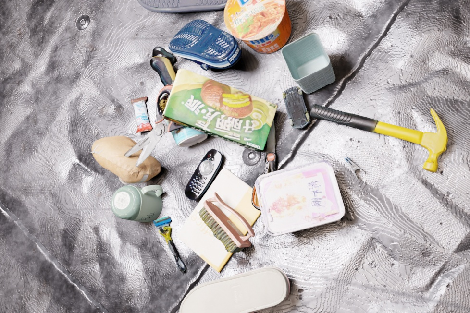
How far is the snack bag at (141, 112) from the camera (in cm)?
116.6
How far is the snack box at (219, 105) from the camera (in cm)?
100.4
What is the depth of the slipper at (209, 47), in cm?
109.7
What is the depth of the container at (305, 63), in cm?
99.6
